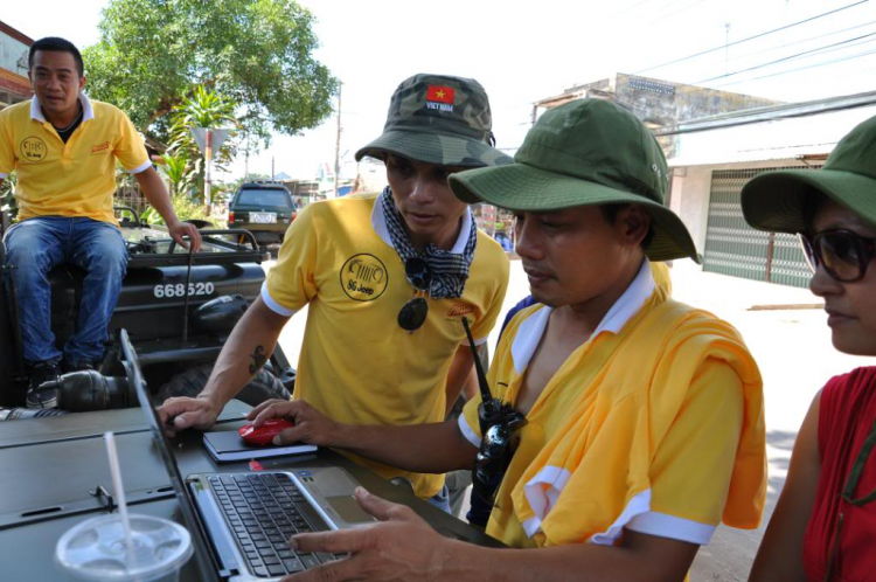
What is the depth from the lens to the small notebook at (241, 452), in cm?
166.0
